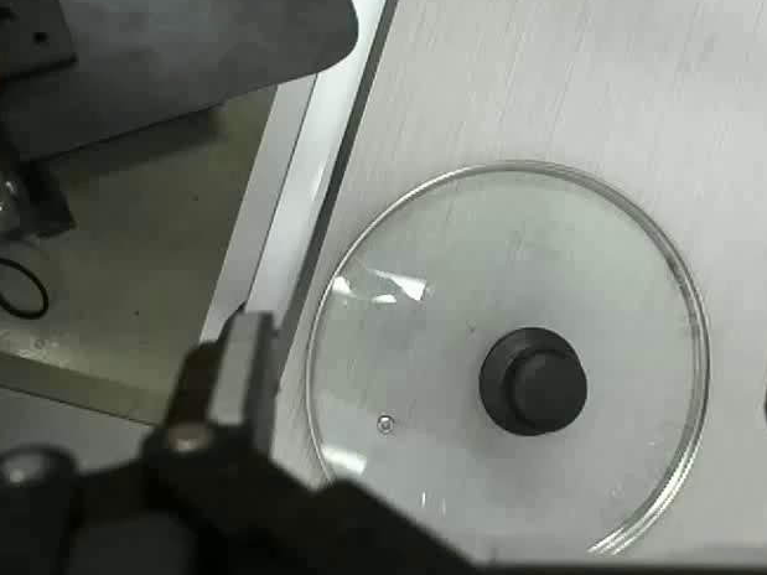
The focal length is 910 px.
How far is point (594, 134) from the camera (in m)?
0.544
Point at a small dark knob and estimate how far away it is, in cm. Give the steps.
Location: (530, 374)
Endpoints: (511, 332), (550, 431)
Size in pixels = √((550 - 511)² + (431 - 332)²) = 106 px
Actual size ≈ 5.8 cm
Depth = focal length × actual size / size in pixels = 910 × 5.8 / 106 = 49.8 cm
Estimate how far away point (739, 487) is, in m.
0.579
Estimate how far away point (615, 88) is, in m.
0.545
